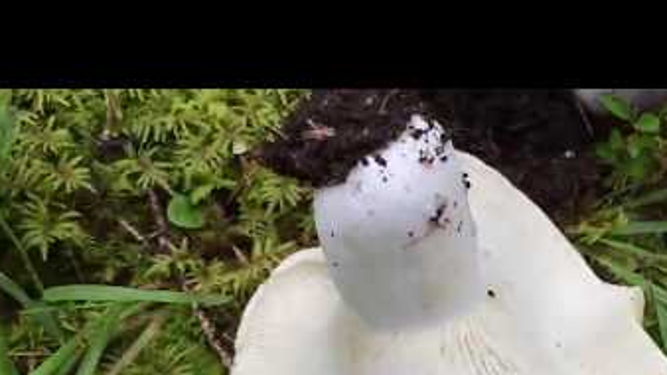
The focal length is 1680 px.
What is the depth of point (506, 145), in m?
0.442
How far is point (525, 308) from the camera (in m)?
0.385
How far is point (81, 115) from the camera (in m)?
0.435
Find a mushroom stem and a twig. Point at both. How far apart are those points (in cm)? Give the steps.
Mushroom stem: at (403, 233), depth ≈ 33.8 cm
Twig: at (182, 281), depth ≈ 42.6 cm
Difference across the image ≈ 5.7 cm
Depth difference = 42.6 - 33.8 = 8.8 cm
Total distance = √(difference across the image² + depth difference²) = √(5.7² + 8.8²) = 10.5 cm
